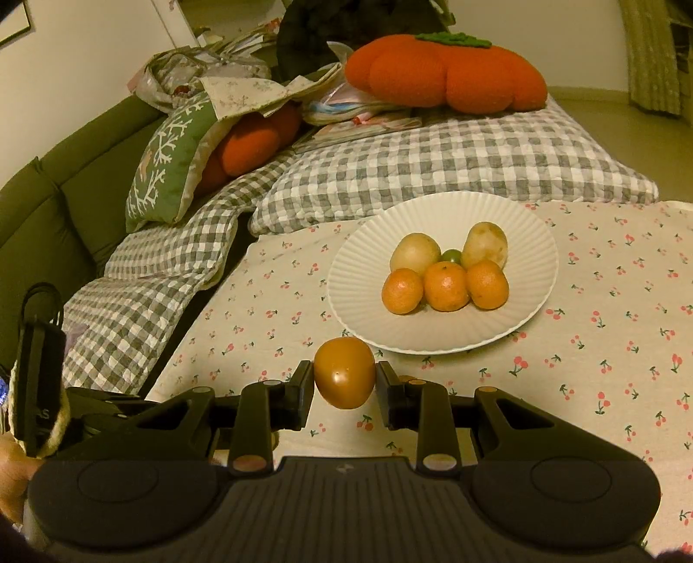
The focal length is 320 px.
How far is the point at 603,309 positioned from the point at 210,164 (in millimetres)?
677

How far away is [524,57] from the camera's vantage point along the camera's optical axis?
1404 millimetres

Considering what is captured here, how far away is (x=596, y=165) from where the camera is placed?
28.4 cm

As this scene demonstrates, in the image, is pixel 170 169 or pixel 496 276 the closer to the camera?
pixel 496 276

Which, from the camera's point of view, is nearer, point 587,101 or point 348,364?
point 348,364

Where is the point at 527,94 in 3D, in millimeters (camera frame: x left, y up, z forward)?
(-287, 313, 371)

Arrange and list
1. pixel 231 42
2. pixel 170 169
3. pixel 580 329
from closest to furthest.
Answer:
1. pixel 580 329
2. pixel 170 169
3. pixel 231 42

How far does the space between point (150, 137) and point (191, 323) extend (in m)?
0.757

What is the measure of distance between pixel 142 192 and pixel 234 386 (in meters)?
0.477

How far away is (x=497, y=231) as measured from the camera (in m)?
0.242

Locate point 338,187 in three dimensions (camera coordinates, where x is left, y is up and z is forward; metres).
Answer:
(0.007, 0.149, 0.434)

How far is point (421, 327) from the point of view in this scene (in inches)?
9.90

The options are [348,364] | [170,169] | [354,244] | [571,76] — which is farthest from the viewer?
[571,76]

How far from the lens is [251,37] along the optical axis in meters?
1.034

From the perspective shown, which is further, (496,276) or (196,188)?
(196,188)

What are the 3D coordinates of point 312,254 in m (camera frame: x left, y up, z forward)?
(0.041, 0.052, 0.419)

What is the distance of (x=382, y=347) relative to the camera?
0.741ft

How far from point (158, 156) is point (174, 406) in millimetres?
606

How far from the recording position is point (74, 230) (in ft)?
2.110

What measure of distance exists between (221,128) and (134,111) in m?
0.550

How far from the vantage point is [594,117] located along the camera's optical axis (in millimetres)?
1213

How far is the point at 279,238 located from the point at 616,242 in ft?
1.503

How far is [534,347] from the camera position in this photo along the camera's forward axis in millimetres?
222
